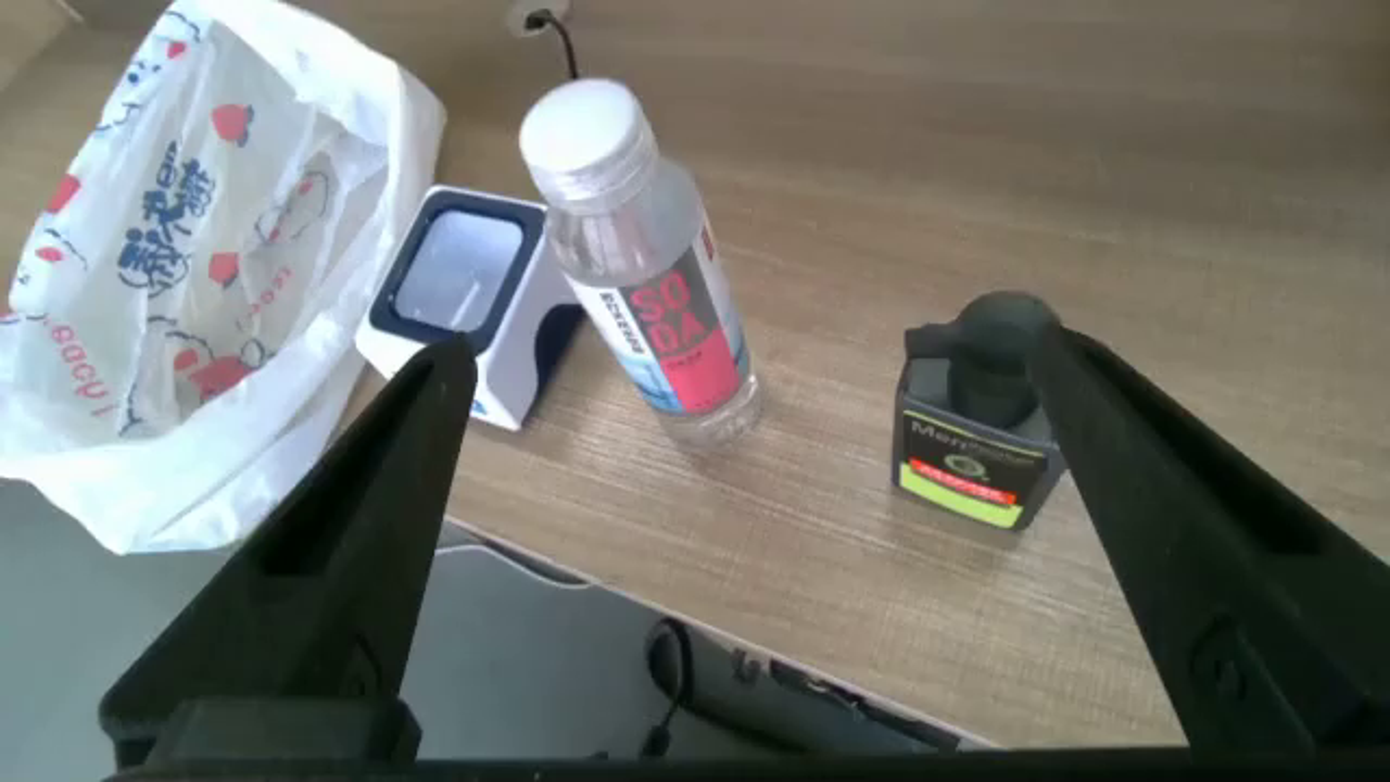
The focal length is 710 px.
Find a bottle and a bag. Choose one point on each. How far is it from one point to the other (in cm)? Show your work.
Bottle: at (630, 237), depth ≈ 23.0 cm
Bag: at (224, 224), depth ≈ 51.3 cm
Difference across the image ≈ 32.9 cm
Depth difference = 51.3 − 23.0 = 28.3 cm
Straight-line distance = √(difference across the image² + depth difference²) = √(32.9² + 28.3²) = 43.4 cm
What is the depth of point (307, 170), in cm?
54.2
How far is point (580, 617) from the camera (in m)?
1.075
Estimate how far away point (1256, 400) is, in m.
0.326
